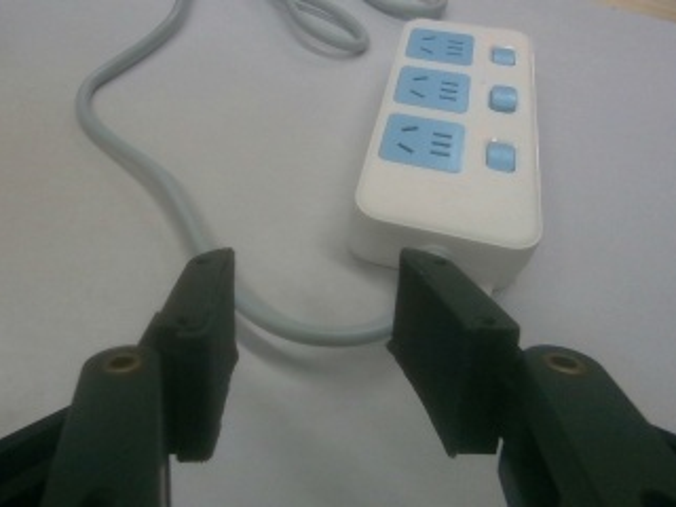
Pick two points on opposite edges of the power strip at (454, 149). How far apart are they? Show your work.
Actual size: about 7.0 cm
Opposite edges: (374, 129), (538, 170)
Size in pixels = sqrt((538 - 374)^2 + (170 - 129)^2) = 169 px
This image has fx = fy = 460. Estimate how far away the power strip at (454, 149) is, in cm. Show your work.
Distance from the camera = focal length * actual size / size in pixels = 460 * 7.0 / 169 = 19.1 cm
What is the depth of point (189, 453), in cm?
7.6
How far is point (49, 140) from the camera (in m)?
0.248
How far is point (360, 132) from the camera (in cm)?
25.0
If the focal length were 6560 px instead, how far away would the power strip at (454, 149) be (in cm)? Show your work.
Distance from the camera = focal length * actual size / size in pixels = 6560 * 7.0 / 169 = 271.7 cm
